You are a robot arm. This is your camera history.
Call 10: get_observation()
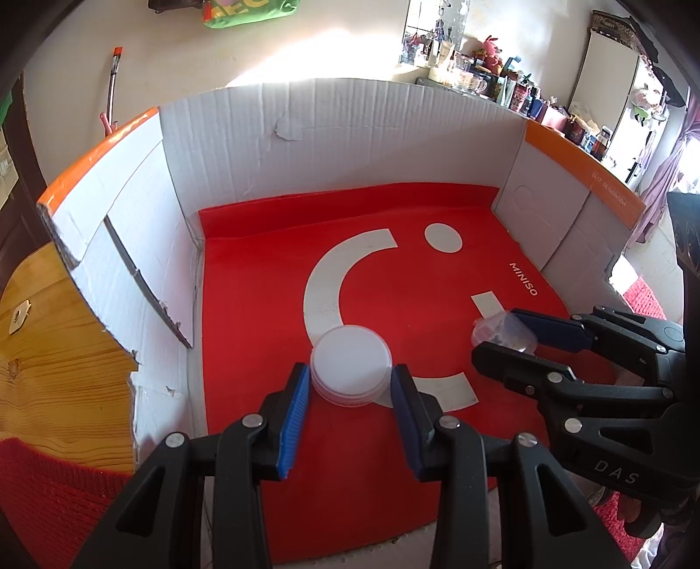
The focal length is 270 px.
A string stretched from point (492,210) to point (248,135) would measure twenty-three centimetres.
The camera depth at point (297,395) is ten centimetres.
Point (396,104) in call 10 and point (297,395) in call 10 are eighteen centimetres apart.
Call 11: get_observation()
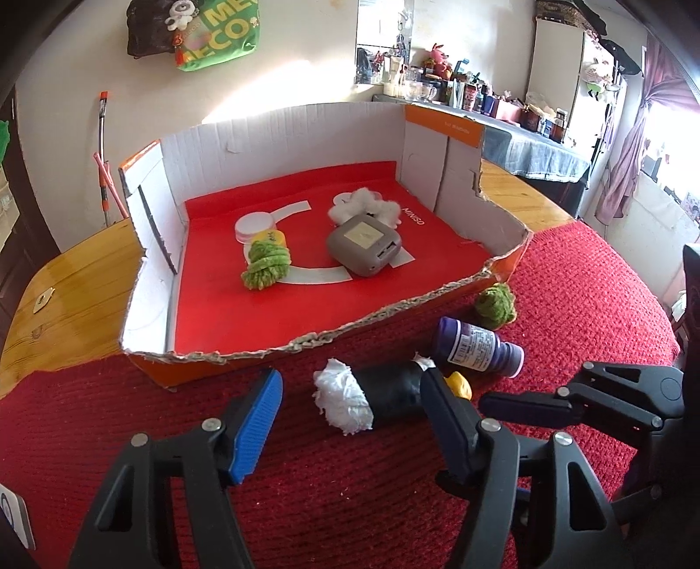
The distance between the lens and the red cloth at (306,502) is ten centimetres.
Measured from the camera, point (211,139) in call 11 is twenty-one centimetres away.
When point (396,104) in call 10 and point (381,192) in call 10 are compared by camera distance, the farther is point (381,192) in call 10.
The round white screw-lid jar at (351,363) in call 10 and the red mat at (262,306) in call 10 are six centimetres apart.
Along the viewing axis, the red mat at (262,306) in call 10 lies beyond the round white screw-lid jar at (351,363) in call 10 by three centimetres.
